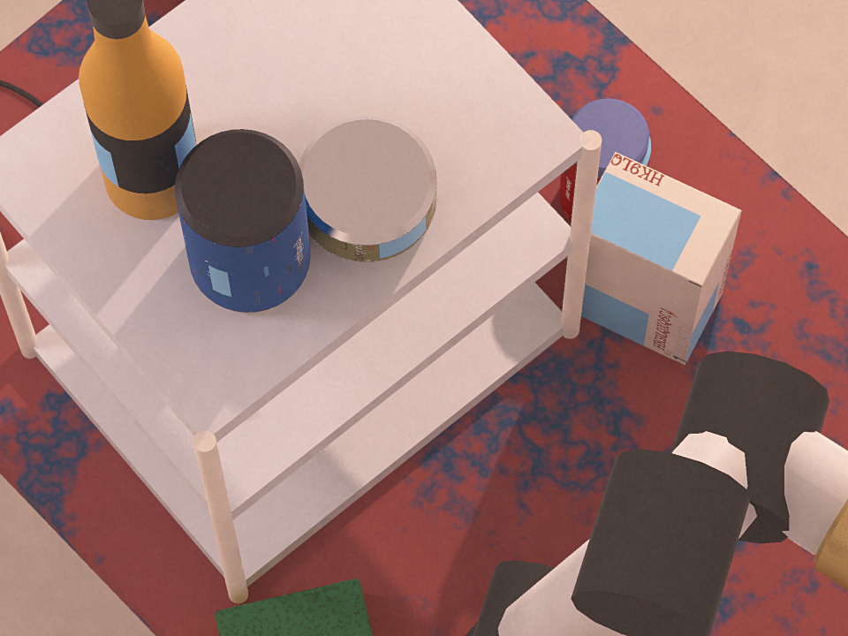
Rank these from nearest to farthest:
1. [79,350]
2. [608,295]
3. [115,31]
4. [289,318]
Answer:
[115,31], [289,318], [79,350], [608,295]

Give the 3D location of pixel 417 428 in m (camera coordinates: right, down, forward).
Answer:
(-0.005, 0.078, 2.105)

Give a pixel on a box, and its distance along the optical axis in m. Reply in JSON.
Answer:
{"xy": [655, 258], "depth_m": 2.008}

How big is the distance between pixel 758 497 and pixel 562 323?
0.453m

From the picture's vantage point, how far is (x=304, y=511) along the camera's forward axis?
2.084m

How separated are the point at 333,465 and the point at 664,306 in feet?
0.842

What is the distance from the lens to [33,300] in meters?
1.984

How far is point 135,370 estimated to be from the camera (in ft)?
6.429

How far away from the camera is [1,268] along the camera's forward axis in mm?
1990

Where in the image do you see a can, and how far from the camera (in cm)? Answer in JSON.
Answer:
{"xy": [368, 188], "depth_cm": 180.2}

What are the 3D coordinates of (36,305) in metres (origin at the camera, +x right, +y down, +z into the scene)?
(-0.256, -0.008, 1.983)

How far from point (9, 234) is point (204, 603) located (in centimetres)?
31.6

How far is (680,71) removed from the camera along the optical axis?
2.955 meters

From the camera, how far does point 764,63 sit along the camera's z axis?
2.958m

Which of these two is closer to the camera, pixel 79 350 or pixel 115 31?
pixel 115 31

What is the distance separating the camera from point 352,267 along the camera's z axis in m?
1.821

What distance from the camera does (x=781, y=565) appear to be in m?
2.085

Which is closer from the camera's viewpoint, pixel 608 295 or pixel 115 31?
pixel 115 31

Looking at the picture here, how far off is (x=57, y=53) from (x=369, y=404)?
0.447 meters
